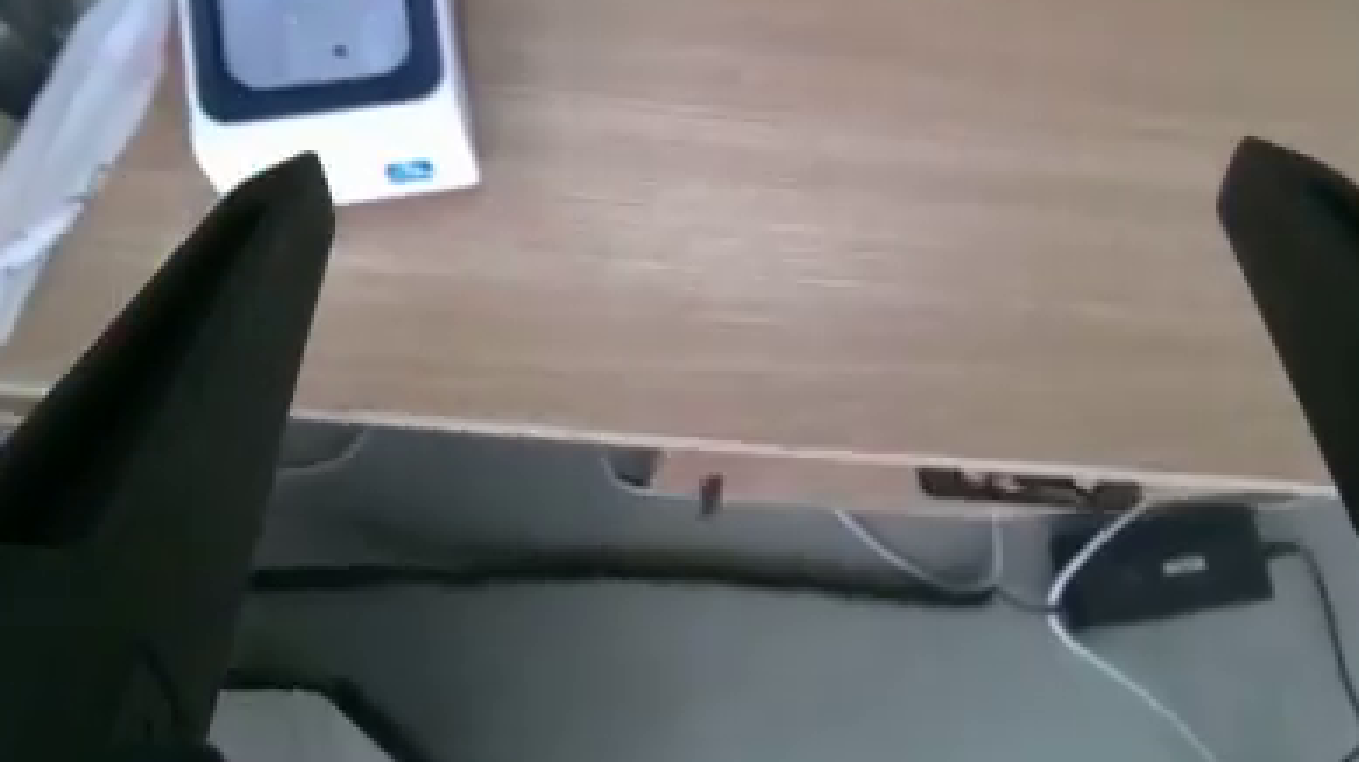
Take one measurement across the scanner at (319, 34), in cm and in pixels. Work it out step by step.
Real span ≈ 9.3 cm
Endpoints: (184, 50), (451, 20)
Span in pixels = sqrt((451 - 184)^2 + (50 - 20)^2) = 269 px
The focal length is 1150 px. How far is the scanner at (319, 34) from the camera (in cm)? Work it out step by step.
Depth = focal length * real span / span in pixels = 1150 * 9.3 / 269 = 39.8 cm
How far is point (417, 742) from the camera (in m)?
1.034
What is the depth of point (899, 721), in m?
1.087
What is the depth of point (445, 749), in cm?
104.6
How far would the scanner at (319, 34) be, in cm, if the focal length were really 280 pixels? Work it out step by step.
Depth = focal length * real span / span in pixels = 280 * 9.3 / 269 = 9.7 cm
